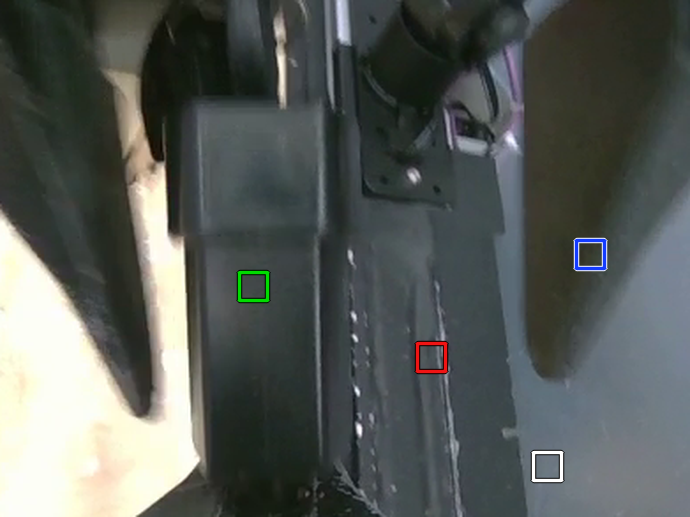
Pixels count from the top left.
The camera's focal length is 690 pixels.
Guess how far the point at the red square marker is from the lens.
438 mm
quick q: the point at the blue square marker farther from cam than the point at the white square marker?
No
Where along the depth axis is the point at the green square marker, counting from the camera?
95 mm
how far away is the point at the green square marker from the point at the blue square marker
63 mm
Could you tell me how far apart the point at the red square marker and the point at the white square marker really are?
104 mm
